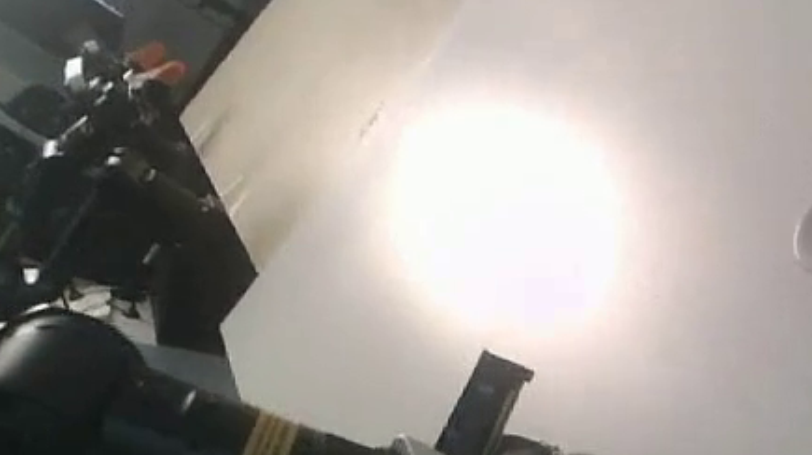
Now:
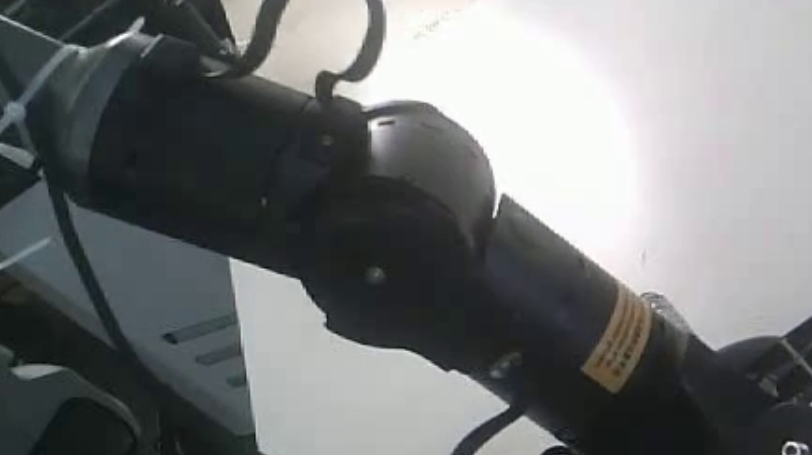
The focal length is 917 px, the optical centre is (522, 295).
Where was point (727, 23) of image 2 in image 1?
[616, 27]
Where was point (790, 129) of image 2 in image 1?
[686, 107]
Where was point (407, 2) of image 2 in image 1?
[355, 104]
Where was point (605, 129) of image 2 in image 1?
[529, 164]
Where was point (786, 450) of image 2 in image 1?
moved
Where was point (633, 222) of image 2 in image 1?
[565, 244]
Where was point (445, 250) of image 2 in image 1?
moved
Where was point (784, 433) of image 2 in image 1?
moved
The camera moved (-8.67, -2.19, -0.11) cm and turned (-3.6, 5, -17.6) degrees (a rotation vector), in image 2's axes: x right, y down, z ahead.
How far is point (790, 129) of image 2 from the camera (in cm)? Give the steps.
Same point in image 1: (686, 107)
Lens distortion: small
With the camera's turn undone = (686, 107) rotated by (3.6, -5, 17.6) degrees = (665, 97)
Disparity in x = 665 - 790 = -125 px
Pixels from centre = 665 - 522 = 143 px
Depth = (focal length * move right - pixels from centre * move ahead) / disparity = (917 * (-8.67) - 143 * (-0.11)) / (-125) = (-7950.39 - (-15.73)) / (-125) = -7934.66 / (-125) = 63.5 cm
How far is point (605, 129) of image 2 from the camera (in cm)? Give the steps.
Same point in image 1: (529, 164)
Lens distortion: small
With the camera's turn undone = (529, 164) rotated by (3.6, -5, 17.6) degrees = (498, 101)
Disparity in x = 498 - 605 = -107 px
Pixels from centre = 498 - 522 = -24 px
Depth = (focal length * move right - pixels from centre * move ahead) / disparity = (917 * (-8.67) - (-24) * (-0.11)) / (-107) = (-7950.39 - 2.64) / (-107) = -7953.03 / (-107) = 74.3 cm
